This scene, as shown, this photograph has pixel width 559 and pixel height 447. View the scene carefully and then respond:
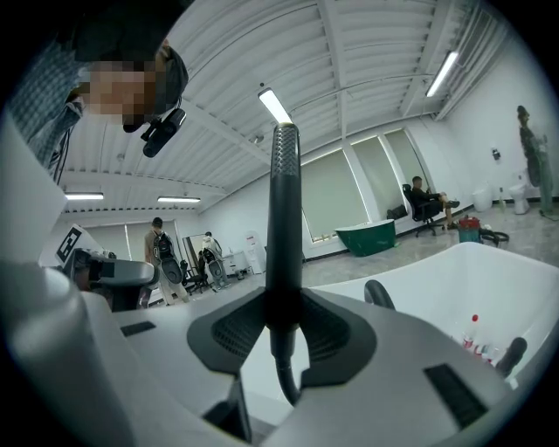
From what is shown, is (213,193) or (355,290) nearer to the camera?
(355,290)

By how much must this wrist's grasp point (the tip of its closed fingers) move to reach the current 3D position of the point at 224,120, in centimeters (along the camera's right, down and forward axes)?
(-95.2, -178.6, 169.4)

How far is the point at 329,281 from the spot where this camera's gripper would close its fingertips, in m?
2.33

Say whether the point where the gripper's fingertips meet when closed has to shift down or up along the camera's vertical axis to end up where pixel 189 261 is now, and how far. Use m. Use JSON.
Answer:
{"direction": "down", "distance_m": 1.367}

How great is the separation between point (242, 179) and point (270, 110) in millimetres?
2752

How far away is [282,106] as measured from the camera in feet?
4.96

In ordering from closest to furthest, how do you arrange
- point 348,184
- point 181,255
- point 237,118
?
point 237,118 < point 348,184 < point 181,255

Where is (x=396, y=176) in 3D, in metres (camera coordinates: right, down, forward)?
(2.938, -1.177, 2.669)

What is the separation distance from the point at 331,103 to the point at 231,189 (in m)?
3.75

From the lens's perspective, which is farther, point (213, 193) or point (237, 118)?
point (213, 193)

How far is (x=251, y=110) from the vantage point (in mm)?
1792

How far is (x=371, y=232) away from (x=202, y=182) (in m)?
4.49

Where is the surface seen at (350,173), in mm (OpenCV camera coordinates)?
(1859, -1329, 3210)

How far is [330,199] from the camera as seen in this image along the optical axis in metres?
3.50

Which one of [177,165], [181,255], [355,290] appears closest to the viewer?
[355,290]

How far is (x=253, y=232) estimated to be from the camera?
4377mm

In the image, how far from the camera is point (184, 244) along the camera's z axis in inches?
166.47

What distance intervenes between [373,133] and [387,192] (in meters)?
1.67

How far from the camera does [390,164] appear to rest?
8.838 feet

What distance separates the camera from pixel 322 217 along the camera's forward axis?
3629 millimetres

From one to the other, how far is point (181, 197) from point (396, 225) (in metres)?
5.65

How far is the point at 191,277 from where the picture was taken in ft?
11.61

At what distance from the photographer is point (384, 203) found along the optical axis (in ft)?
9.39

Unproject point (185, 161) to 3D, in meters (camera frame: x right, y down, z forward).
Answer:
(-2.106, -1.349, 2.370)

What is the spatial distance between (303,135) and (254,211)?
269.2 cm

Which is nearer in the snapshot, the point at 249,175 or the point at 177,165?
the point at 177,165

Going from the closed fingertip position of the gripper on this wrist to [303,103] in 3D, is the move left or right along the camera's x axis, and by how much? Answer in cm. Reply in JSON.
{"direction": "right", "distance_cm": 40.2}
